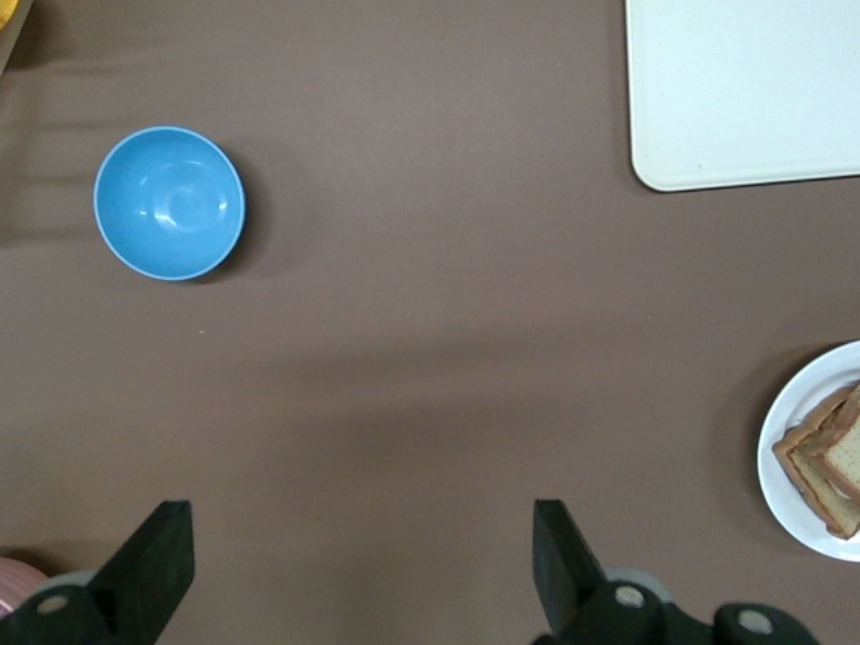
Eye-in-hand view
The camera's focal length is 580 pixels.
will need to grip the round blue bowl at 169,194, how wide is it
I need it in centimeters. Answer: 13.0 cm
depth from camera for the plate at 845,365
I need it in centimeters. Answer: Its depth is about 54.5 cm.
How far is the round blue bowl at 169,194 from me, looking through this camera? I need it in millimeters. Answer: Maybe 541 mm.
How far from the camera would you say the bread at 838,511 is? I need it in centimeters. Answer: The depth is 54.2 cm.
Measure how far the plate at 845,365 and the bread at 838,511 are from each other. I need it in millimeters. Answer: Close to 138 mm.
